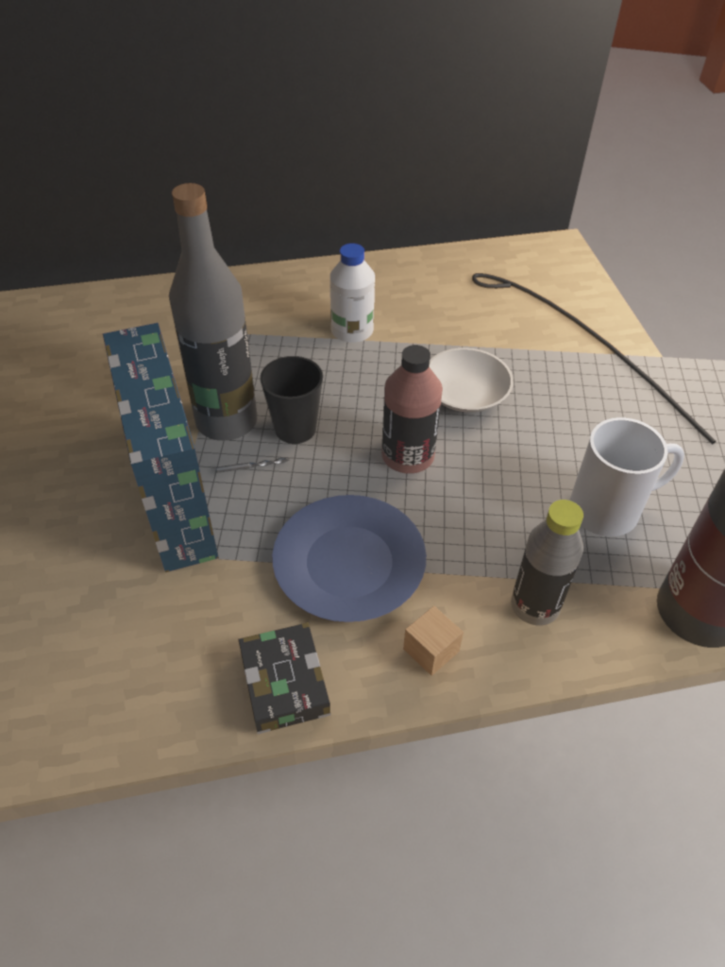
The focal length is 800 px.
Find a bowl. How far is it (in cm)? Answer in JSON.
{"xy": [471, 379], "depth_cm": 102.9}
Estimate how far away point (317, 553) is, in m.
0.851
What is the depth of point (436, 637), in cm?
74.9
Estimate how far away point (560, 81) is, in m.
1.126
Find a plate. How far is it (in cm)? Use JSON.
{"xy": [349, 558], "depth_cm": 84.8}
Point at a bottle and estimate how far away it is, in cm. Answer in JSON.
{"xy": [548, 565], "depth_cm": 72.5}
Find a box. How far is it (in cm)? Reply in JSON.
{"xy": [160, 447], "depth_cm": 71.8}
